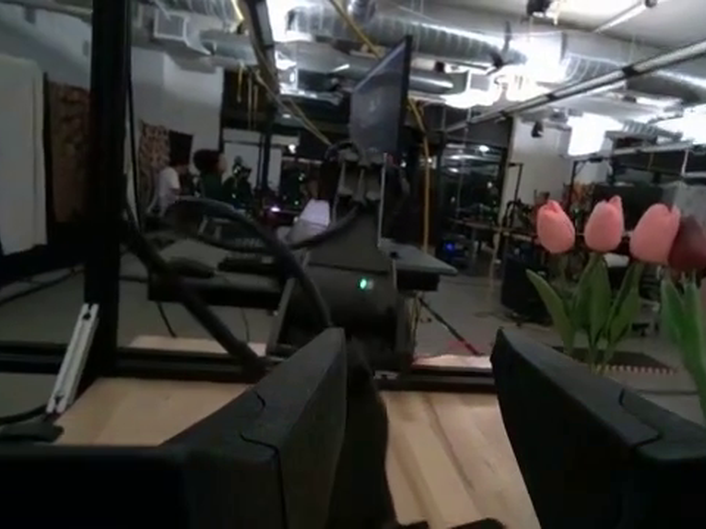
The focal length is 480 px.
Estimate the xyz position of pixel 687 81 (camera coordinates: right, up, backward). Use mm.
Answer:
(3362, 1843, -4585)

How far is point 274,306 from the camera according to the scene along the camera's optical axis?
3.655 ft

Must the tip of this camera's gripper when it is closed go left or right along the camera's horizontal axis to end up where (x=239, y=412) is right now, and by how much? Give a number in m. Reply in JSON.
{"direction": "left", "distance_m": 0.032}

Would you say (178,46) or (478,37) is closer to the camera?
(478,37)

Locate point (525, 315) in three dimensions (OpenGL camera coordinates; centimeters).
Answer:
(168.1, -49.2, -454.6)

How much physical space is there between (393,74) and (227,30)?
4.45m

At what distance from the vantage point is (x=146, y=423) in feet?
1.93

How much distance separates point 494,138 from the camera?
5566 mm

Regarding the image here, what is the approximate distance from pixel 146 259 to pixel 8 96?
3275 millimetres

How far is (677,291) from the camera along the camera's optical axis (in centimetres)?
37.9

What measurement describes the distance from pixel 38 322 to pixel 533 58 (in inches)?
179.99

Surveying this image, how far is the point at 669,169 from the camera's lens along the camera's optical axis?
5.11 metres

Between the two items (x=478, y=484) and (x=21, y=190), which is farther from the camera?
(x=21, y=190)

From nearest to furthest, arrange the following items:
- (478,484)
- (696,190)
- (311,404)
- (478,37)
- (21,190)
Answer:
(311,404) → (478,484) → (21,190) → (478,37) → (696,190)

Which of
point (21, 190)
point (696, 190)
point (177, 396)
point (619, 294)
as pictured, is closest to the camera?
point (619, 294)

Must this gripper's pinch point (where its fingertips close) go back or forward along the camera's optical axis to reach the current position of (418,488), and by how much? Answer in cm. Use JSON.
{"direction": "forward", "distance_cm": 40.7}

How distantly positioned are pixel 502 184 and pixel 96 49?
536.9 cm

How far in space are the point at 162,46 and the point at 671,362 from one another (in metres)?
5.76

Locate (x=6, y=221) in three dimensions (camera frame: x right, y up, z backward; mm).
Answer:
(-2274, 286, -3241)

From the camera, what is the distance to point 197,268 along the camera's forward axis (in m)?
1.12

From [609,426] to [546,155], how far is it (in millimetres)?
5963

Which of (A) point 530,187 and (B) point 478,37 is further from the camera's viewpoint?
(A) point 530,187

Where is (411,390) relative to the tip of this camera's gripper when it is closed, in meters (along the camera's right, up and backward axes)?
(0.078, -0.184, -0.660)

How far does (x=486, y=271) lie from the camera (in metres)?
5.61

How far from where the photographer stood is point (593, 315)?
42.8cm

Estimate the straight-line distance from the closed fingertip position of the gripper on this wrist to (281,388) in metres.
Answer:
0.04

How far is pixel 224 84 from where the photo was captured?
17.775 ft
